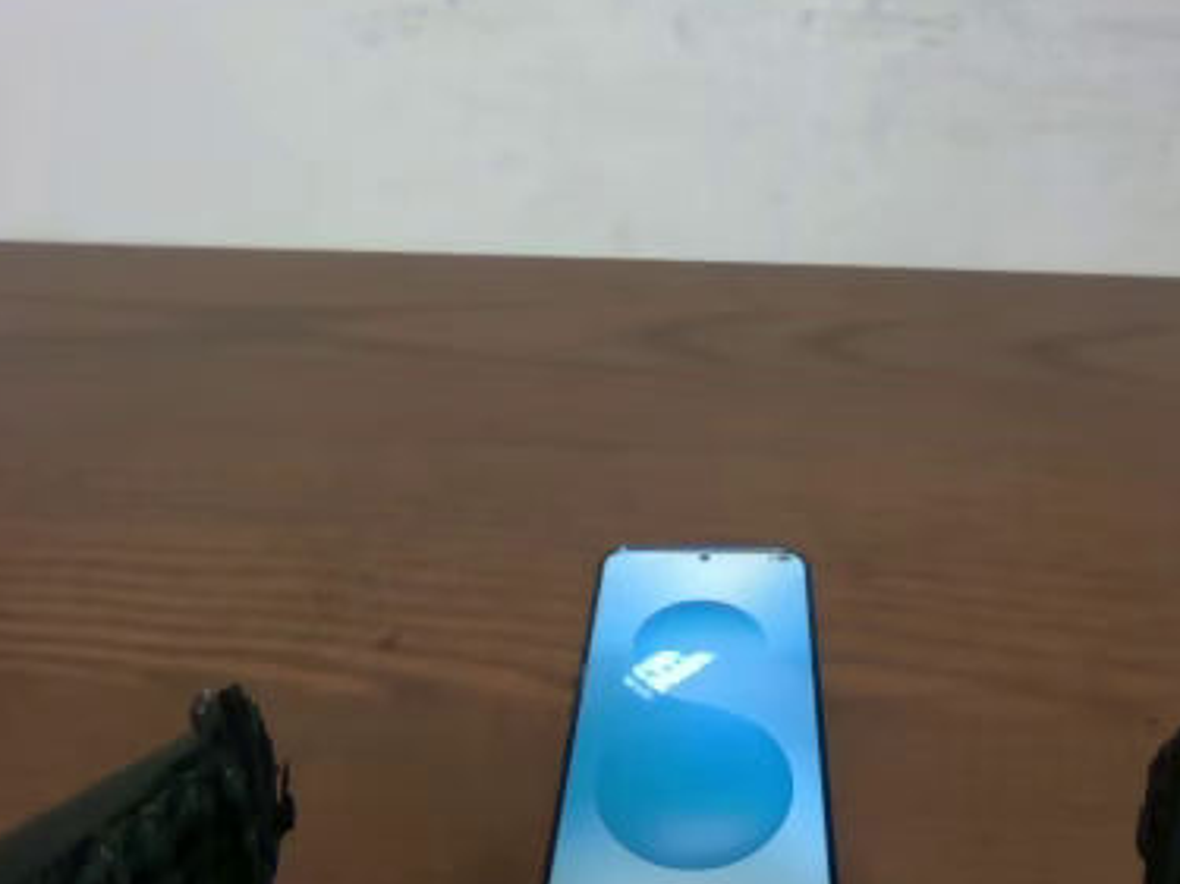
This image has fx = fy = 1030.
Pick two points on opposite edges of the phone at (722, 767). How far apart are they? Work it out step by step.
Physical size ≈ 7.4 cm
Edge pixels: (564, 767), (826, 767)
Size in pixels = 826 - 564 = 262 px
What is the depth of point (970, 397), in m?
0.484
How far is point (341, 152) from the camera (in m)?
0.584
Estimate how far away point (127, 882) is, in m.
0.075
